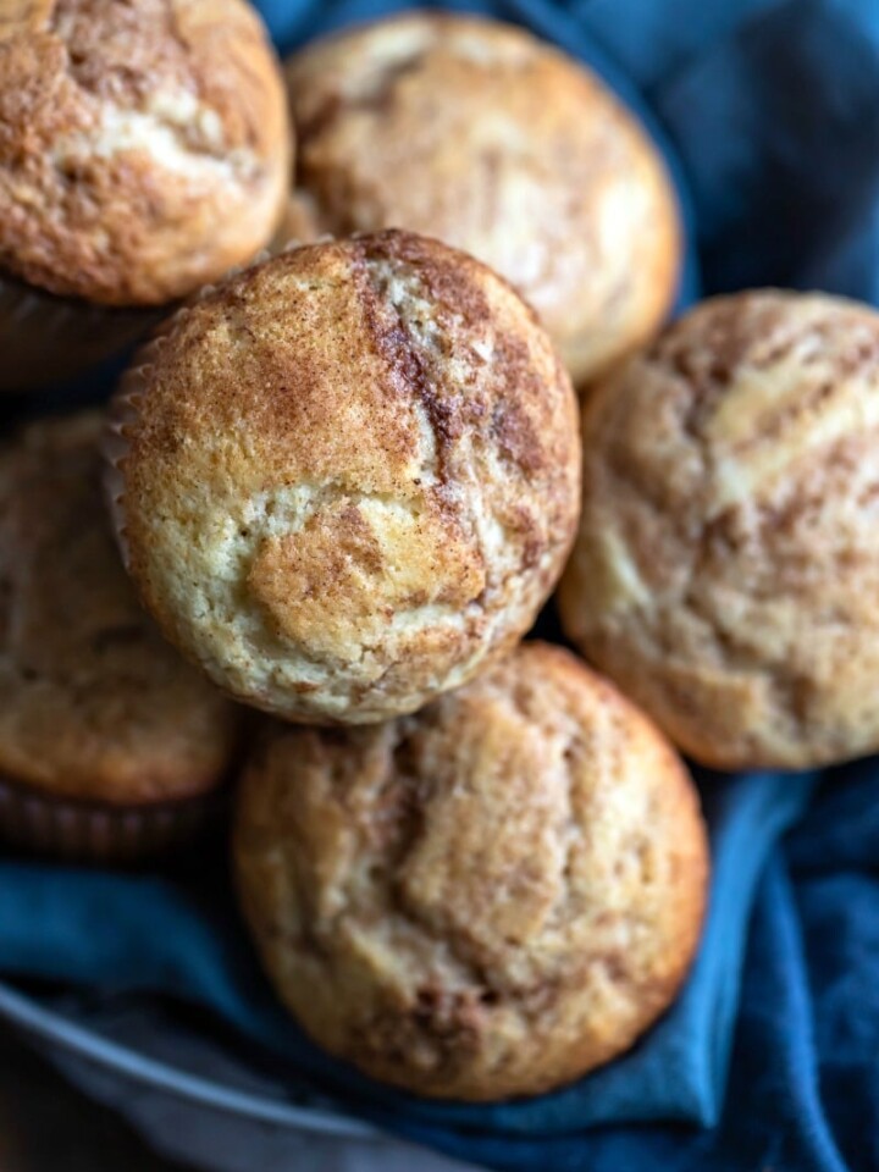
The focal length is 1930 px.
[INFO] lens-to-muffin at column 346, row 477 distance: 10.5 inches
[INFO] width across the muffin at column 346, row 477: 2.8 inches
